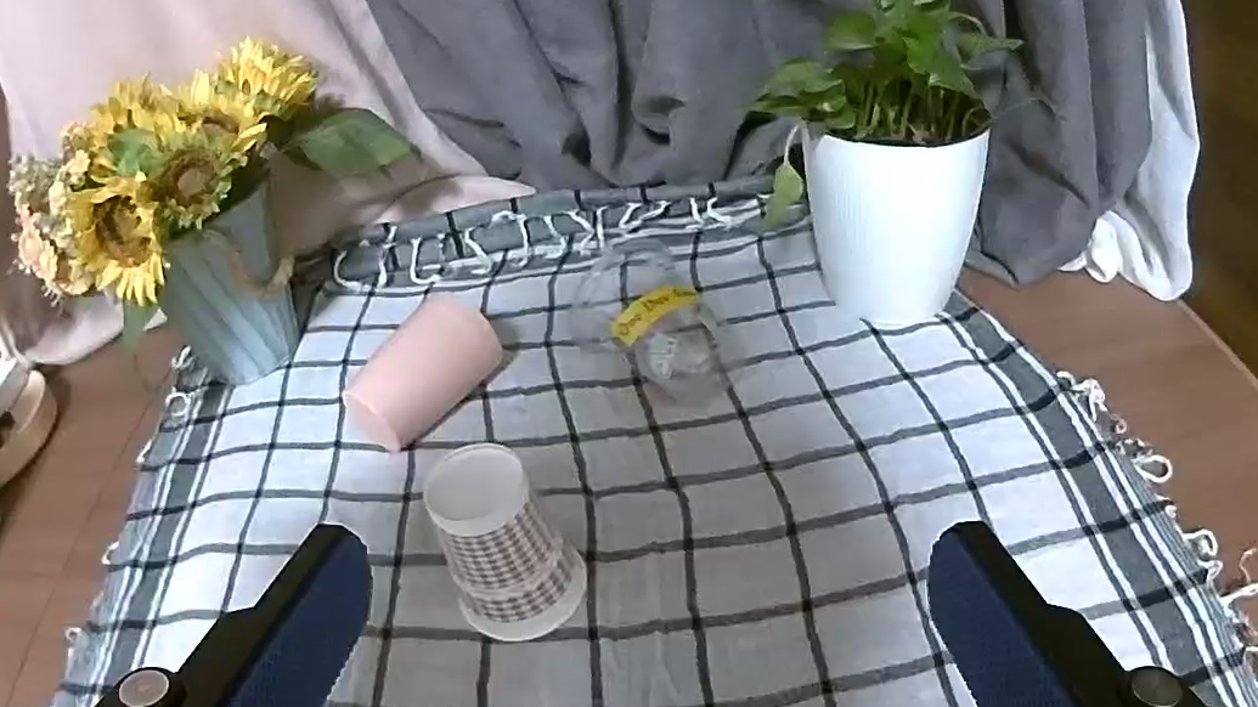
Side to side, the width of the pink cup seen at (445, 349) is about 68 mm.
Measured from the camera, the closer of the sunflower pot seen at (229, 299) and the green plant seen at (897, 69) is the green plant.
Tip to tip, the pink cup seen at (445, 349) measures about 121 mm.
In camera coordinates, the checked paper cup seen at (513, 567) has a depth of 356 mm.
